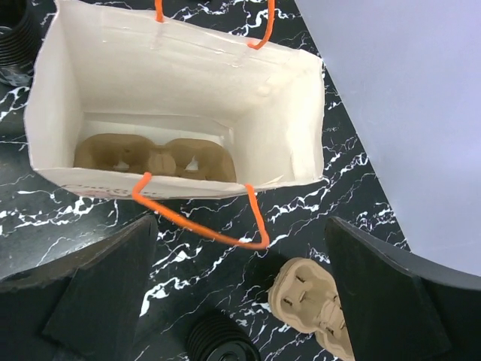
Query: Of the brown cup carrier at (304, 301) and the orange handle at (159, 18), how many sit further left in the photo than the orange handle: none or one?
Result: none
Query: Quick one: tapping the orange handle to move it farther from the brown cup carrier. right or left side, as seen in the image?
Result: right
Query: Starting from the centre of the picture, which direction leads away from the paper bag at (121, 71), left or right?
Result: right
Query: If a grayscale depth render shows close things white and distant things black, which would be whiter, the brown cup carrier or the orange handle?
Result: the orange handle
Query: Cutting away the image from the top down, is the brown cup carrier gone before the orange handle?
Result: no
